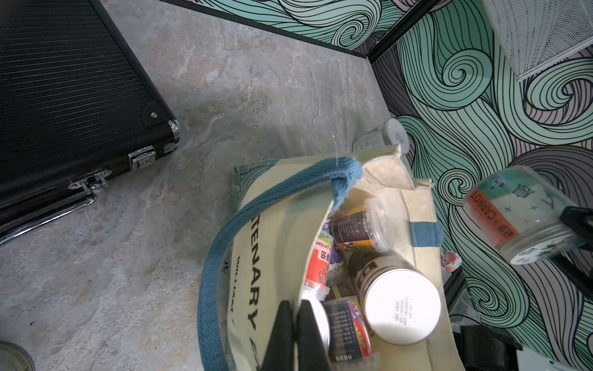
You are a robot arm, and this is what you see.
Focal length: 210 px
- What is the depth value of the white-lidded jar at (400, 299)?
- 229 millimetres
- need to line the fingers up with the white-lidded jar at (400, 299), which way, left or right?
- right
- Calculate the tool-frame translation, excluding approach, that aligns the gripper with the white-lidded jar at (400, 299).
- right: 119 millimetres; down: 117 millimetres
